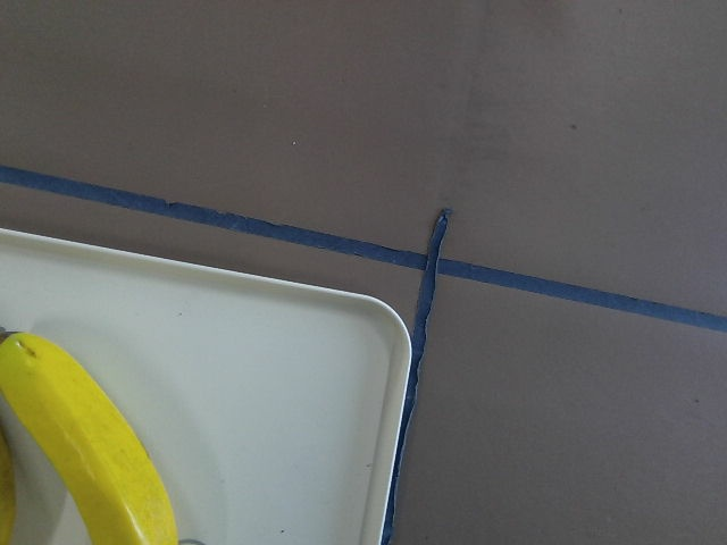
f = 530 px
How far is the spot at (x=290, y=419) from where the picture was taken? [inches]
It's about 12.4 in away.

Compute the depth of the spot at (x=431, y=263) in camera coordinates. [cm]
About 33.6 cm from the camera.

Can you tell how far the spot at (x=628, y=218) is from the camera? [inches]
Looks like 13.9 in.

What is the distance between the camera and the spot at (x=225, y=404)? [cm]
The camera is 31.2 cm from the spot at (x=225, y=404).

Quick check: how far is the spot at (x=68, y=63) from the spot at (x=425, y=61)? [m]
Straight line: 0.223 m.

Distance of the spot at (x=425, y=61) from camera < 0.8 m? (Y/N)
Y

